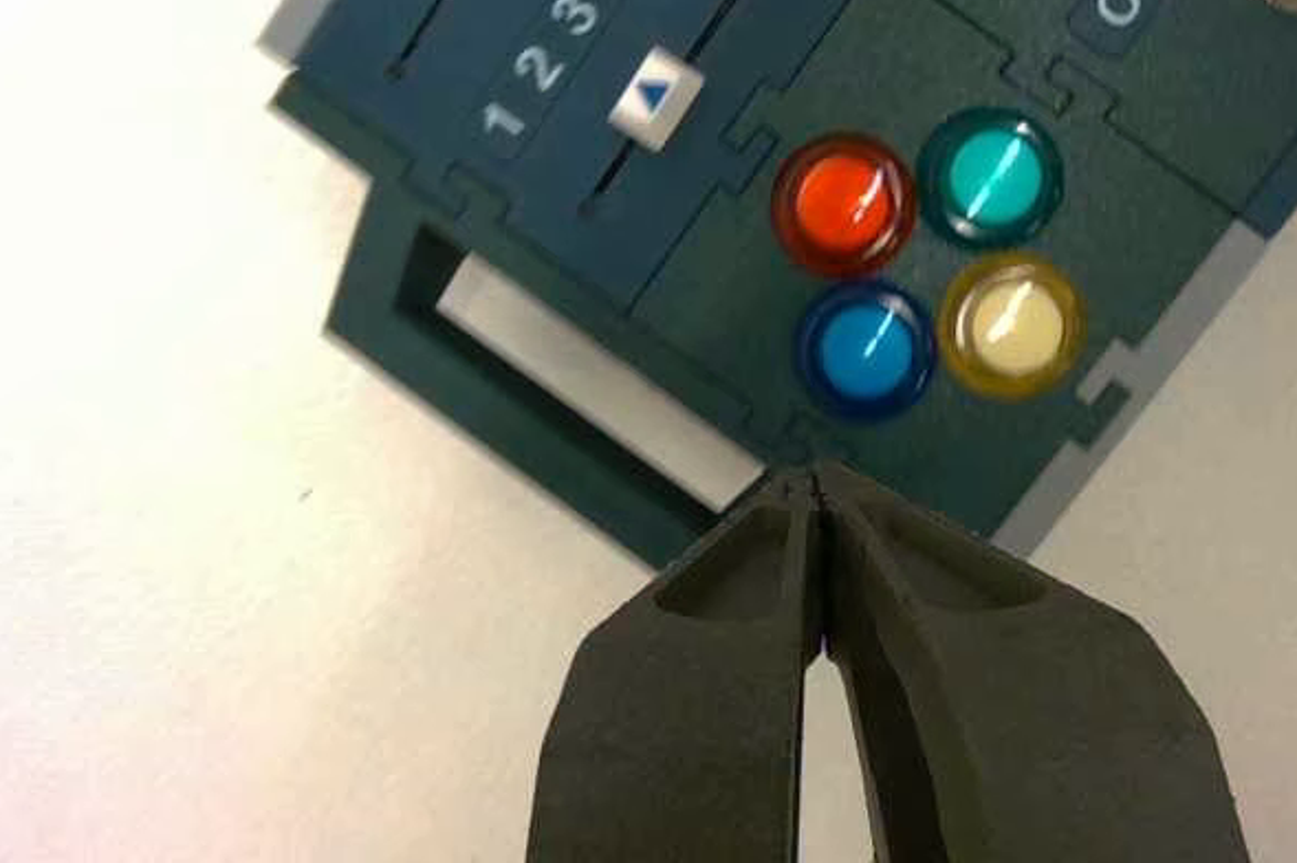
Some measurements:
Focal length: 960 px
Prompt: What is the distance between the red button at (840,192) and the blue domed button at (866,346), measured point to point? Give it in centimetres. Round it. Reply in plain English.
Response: It's about 3 cm.

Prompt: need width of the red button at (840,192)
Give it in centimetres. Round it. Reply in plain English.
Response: 3 cm

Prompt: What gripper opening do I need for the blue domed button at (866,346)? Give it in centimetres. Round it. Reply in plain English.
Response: It measures about 3 cm.

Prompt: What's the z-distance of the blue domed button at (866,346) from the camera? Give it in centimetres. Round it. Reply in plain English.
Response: 21 cm, roughly.

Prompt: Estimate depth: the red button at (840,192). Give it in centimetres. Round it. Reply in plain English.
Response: Approximately 21 cm.

